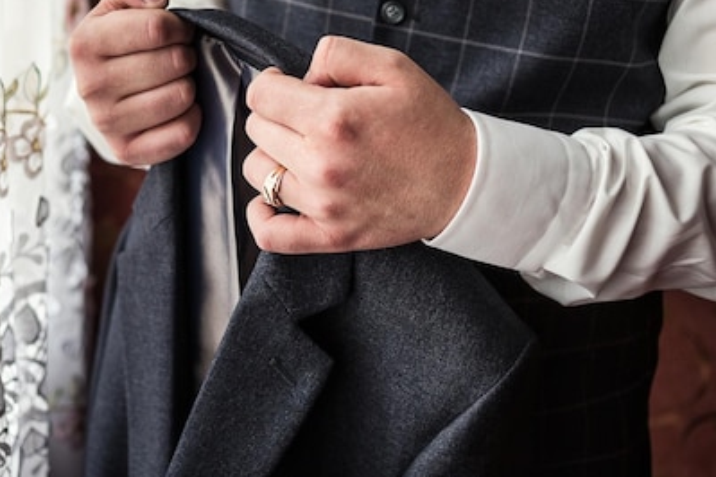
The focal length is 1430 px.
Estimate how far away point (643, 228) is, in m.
0.722
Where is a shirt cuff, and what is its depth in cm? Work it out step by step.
Pixel: (519, 196)
Endpoints: (485, 262), (551, 131)
Span in pixels = √((551 − 485)² + (262 − 131)²) = 147 px
Actual span ≈ 7.2 cm
Depth = focal length × actual span / span in pixels = 1430 × 7.2 / 147 = 70.0 cm
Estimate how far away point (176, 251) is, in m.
0.749
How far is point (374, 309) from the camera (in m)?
0.704
